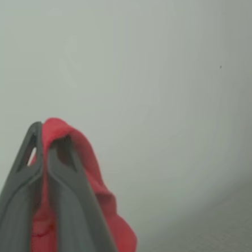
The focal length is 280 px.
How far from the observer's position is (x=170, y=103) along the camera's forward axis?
0.643 meters

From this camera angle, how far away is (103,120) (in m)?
0.556

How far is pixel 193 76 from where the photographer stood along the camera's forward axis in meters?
0.670

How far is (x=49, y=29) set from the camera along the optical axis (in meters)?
0.479

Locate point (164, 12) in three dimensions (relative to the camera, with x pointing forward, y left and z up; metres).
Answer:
(0.614, -0.077, 0.235)

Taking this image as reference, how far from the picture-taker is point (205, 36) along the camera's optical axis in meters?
0.679

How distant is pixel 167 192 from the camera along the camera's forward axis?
0.656 metres

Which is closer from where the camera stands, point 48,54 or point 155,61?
point 48,54

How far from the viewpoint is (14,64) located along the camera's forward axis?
448 mm

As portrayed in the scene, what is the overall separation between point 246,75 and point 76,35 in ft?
1.454

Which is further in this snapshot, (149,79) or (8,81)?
(149,79)

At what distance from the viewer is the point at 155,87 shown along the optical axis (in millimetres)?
618

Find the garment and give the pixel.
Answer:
[103, 200]

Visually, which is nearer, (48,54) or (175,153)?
(48,54)

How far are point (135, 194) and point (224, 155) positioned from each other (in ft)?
0.831

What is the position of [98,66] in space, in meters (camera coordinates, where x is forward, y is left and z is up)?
(0.539, 0.051, 0.114)

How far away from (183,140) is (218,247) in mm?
263

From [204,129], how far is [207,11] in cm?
26.1
